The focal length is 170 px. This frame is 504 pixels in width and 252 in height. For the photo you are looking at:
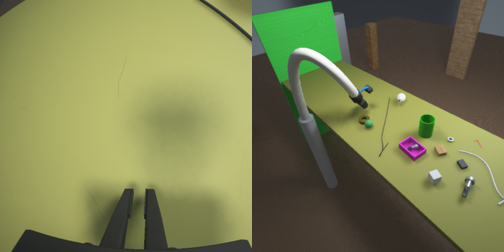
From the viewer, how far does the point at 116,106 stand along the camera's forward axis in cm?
14.7

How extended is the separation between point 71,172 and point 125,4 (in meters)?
0.193

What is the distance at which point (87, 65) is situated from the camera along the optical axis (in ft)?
0.553

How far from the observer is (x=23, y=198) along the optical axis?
173mm

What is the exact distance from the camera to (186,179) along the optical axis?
117 millimetres

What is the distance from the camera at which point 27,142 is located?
0.182 m

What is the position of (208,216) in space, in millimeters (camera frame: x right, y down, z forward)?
(58, 67, 105)

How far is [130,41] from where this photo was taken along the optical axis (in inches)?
6.15

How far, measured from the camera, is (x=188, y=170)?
0.117m

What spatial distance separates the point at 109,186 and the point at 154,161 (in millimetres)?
43

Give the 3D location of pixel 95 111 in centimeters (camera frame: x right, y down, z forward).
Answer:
(-2.7, -1.2, 15.4)

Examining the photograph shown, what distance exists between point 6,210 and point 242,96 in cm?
30.4

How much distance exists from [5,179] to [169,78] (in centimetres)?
23.6

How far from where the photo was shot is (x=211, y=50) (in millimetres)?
126

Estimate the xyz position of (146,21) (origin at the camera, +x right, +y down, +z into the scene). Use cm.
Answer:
(1.7, -10.7, 15.5)

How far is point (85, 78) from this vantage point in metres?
0.166

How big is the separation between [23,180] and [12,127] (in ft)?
0.234

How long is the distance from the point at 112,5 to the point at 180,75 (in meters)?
0.132
